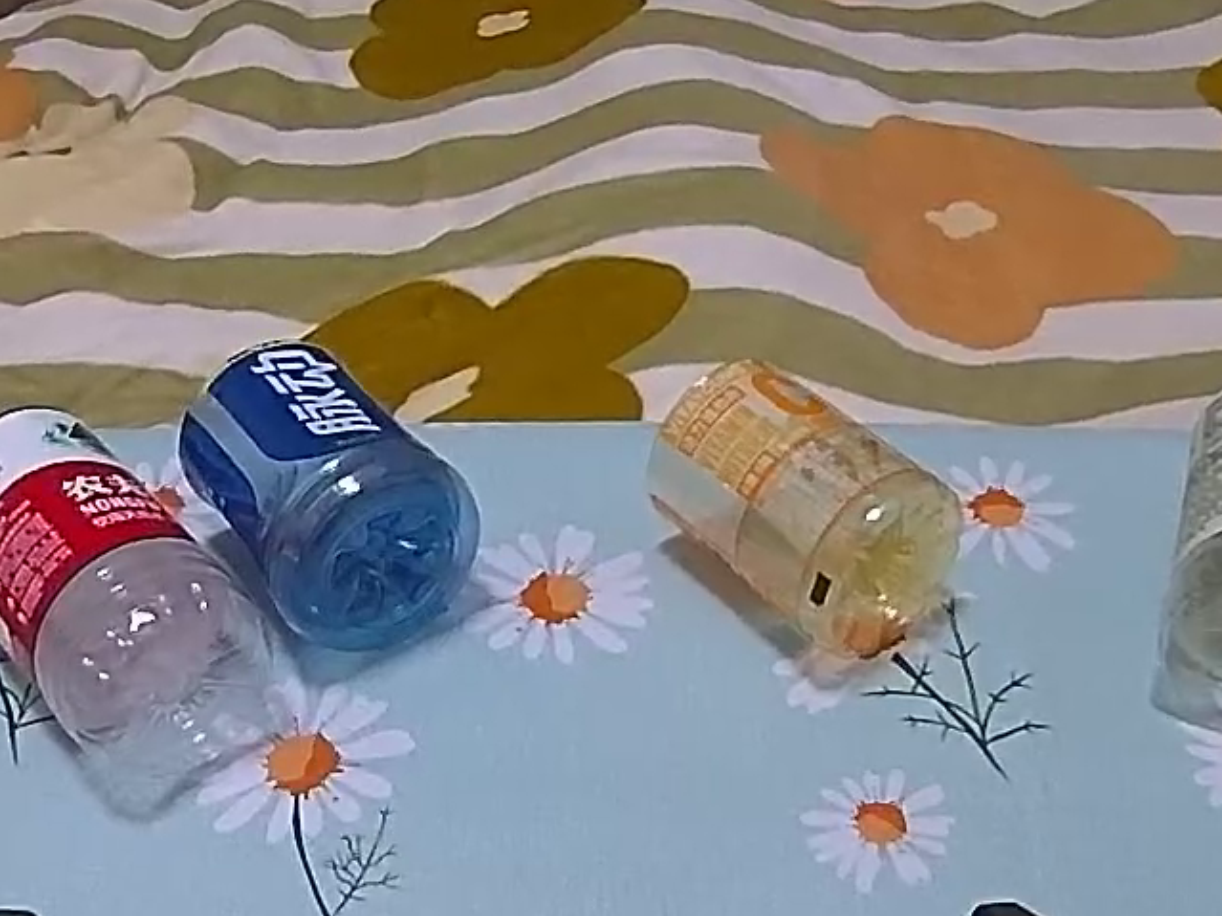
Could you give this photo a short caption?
Plastic bottles on a daisy-print cloth
Measure the width of the object @ [333, 496] from the image.
Approx. 6.0 centimeters.
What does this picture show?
It shows plastic bottles lying on a light blue daisy-patterned surface in front of a wavy striped, flowered fabric.
how far away is the daisy tablecloth @ [723, 861] from the camera in this shot
Approx. 36.5 centimeters.
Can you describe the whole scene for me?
Several clear plastic bottles lie on a light blue surface printed with white daisies. One has a red and white label, one is tinted blue with a blue label, and another looks yellowish with orange print. Behind them is a fabric with wavy green and pale stripes and large flower shapes.
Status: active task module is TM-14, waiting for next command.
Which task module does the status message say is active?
TM-14
